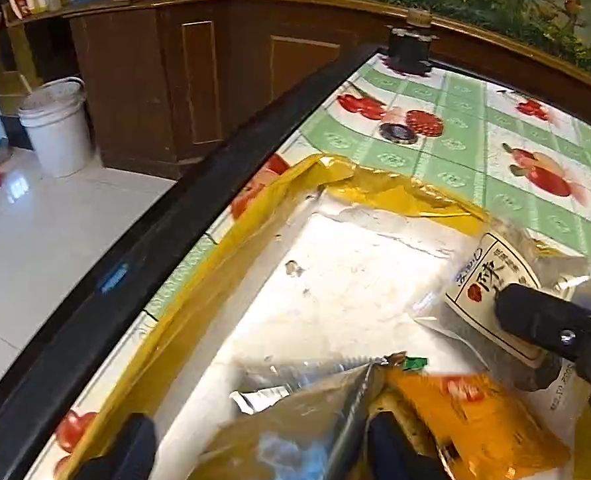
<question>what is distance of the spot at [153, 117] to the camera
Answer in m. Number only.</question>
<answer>1.410</answer>
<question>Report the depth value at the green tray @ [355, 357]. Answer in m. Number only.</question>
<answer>can't see any green tray</answer>
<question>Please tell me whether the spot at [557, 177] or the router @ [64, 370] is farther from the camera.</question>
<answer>not visible</answer>
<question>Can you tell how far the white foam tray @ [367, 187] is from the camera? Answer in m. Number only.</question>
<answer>0.235</answer>
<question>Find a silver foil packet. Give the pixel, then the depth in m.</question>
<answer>[281, 475], 0.089 m</answer>
